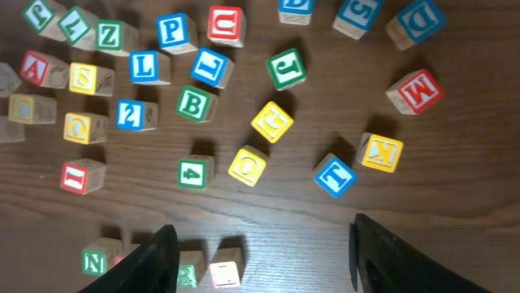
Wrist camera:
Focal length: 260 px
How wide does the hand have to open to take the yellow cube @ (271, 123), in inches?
1.2 in
